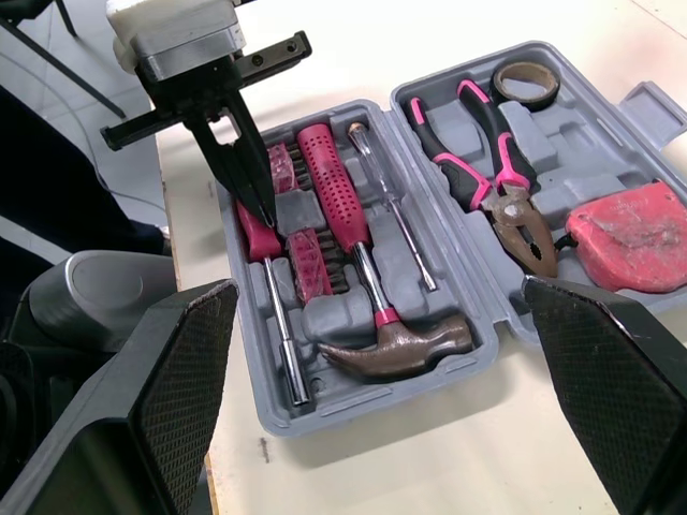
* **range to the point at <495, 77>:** 29 cm
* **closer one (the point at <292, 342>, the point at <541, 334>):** the point at <541, 334>
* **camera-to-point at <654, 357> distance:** 6 cm
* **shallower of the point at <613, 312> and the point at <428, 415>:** the point at <613, 312>
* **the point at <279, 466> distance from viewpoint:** 20 cm
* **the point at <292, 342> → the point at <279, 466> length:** 6 cm
